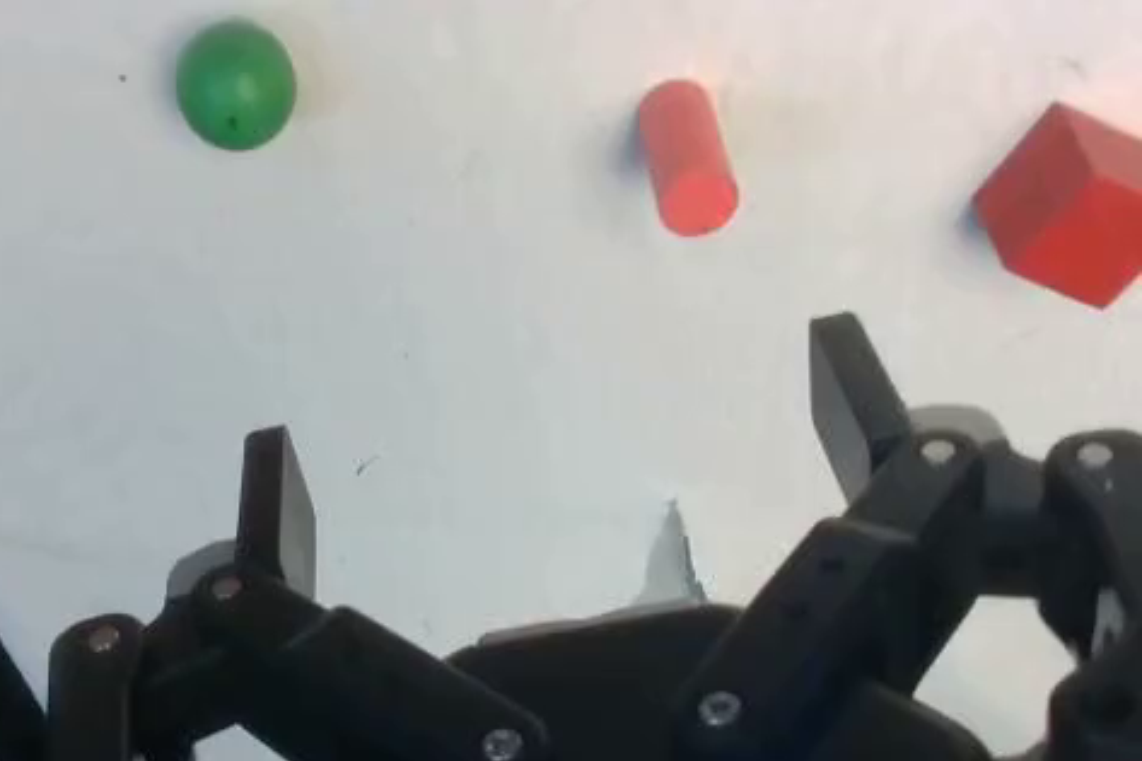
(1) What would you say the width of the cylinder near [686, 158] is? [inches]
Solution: Around 1.1 inches across.
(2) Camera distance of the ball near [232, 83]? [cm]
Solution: The camera is 52.0 centimetres from the ball near [232, 83].
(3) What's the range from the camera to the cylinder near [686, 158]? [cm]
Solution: Its depth is about 52.5 centimetres.
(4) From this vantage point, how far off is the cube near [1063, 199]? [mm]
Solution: Maybe 546 millimetres.
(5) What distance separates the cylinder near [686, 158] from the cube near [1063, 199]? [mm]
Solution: Estimated: 145 millimetres.
